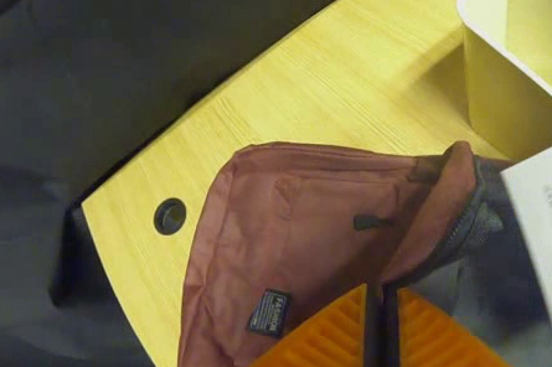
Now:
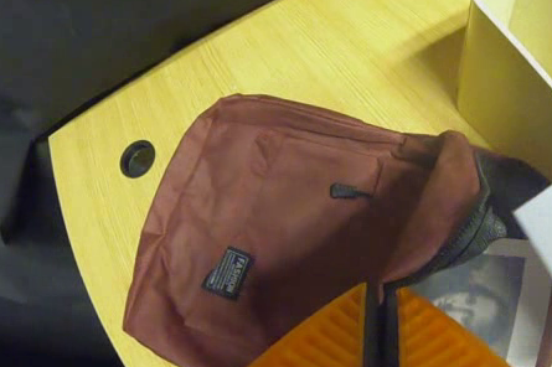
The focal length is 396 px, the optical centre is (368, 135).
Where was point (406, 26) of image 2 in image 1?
[408, 50]
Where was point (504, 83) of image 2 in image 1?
[508, 96]
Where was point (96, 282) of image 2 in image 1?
[148, 334]
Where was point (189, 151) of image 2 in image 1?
[215, 205]
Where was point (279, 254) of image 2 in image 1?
[313, 289]
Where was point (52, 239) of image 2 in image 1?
[101, 299]
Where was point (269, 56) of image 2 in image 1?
[280, 100]
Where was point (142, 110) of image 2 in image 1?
[166, 170]
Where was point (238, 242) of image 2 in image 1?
[274, 283]
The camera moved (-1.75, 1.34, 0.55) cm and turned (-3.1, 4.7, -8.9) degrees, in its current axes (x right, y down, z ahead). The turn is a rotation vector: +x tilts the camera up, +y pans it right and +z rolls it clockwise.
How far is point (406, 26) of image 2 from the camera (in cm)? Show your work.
Match in image 1: (408, 50)
Lens distortion: too large to triangulate
Depth ≈ 51.3 cm
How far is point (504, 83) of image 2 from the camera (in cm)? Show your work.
Match in image 1: (508, 96)
Lens distortion: too large to triangulate
Depth ≈ 33.0 cm
